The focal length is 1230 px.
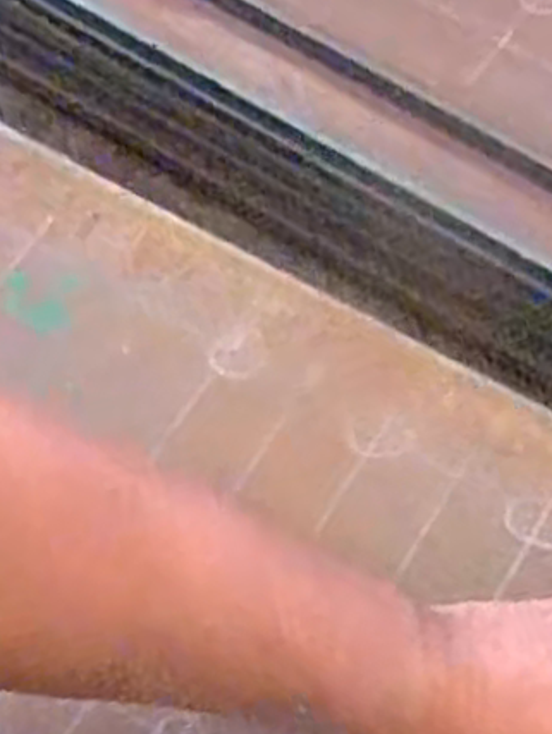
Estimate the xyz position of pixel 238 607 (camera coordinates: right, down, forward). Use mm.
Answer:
(-10, 64, 324)

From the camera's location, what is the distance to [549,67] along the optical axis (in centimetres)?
51.5

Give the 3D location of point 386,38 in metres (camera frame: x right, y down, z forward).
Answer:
(0.046, -0.138, 0.523)

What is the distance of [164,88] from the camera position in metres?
0.564

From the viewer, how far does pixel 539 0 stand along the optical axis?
53.1cm

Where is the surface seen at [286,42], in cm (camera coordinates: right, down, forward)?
(0.5, -14.0, 53.6)

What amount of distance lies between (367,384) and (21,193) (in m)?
0.175

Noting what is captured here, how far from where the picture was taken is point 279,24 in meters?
0.537

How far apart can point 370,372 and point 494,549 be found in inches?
3.28

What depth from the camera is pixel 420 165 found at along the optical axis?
512 millimetres

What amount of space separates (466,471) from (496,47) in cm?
18.4

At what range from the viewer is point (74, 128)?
656 mm

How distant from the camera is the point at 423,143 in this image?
0.511 meters

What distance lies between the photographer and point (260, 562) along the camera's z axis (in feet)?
1.119

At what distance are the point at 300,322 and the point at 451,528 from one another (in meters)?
0.102

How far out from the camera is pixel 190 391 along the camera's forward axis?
48.8 centimetres
